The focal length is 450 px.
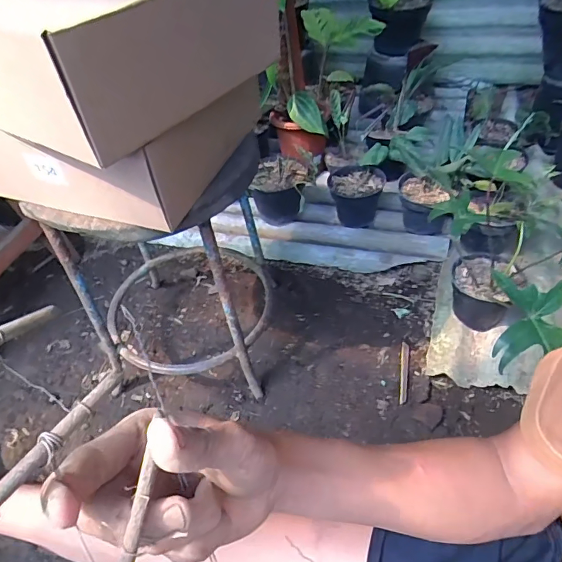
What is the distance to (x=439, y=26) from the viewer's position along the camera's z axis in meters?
1.571

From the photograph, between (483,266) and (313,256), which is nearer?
(483,266)

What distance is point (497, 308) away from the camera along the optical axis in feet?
2.401

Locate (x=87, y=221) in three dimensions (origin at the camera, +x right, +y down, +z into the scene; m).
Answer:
(-0.213, -0.065, 0.501)

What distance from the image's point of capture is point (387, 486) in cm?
31.9

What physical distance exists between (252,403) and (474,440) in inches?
18.11

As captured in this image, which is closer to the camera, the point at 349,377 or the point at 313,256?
the point at 349,377

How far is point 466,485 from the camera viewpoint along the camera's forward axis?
1.122 ft

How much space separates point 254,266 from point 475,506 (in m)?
0.613

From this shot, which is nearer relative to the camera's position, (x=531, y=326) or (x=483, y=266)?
(x=531, y=326)

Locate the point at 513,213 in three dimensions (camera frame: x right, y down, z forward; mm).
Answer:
(452, -132, 875)

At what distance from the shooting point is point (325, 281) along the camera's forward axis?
0.969m

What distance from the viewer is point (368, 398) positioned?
767 mm

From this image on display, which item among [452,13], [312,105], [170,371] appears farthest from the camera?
[452,13]

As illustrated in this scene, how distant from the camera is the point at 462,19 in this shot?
1.588m

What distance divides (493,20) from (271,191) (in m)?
1.206

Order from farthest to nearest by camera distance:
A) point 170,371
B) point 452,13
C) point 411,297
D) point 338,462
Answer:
point 452,13 → point 411,297 → point 170,371 → point 338,462

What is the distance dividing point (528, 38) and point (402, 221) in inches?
38.49

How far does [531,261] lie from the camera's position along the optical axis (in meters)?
0.939

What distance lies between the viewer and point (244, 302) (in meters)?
0.932

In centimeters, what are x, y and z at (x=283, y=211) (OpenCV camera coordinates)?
(0.6, -15.6, 102.6)

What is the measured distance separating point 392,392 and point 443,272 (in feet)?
0.999

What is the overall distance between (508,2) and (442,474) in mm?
1750
